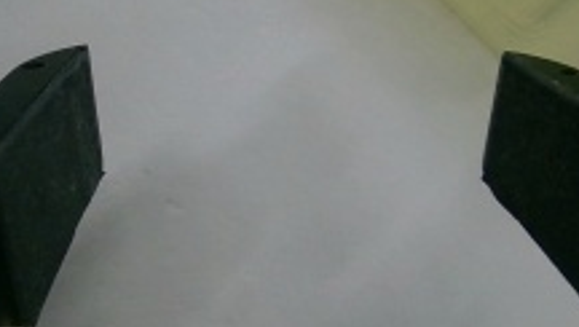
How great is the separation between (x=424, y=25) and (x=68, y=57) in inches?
4.72

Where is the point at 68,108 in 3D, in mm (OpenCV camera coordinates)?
(-35, -9, 89)

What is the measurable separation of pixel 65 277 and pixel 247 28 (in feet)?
0.26

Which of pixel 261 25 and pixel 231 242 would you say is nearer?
pixel 231 242

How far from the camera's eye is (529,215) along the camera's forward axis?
99 millimetres

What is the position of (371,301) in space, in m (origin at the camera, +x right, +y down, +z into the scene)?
(0.018, 0.030, 0.135)

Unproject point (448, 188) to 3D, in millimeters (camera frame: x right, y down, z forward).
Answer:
(41, 6, 156)

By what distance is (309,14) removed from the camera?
16.5 centimetres

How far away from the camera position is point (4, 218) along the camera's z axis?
0.230 ft

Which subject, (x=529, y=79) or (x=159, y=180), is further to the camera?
(x=159, y=180)

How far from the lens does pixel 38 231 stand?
3.14 inches

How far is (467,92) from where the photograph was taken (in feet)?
0.57

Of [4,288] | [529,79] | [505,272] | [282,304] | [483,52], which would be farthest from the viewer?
[483,52]

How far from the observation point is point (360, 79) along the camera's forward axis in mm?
161

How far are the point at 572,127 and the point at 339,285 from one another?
0.211ft

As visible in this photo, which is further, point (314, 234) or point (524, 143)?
point (314, 234)

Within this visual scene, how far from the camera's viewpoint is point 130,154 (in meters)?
0.13

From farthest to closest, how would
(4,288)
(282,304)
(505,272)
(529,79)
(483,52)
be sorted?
(483,52), (505,272), (282,304), (529,79), (4,288)

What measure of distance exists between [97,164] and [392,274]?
2.85 inches

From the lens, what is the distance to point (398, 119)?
160 millimetres

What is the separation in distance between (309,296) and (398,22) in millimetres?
90

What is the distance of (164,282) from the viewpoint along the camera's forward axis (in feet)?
0.40

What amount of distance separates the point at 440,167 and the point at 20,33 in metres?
0.11
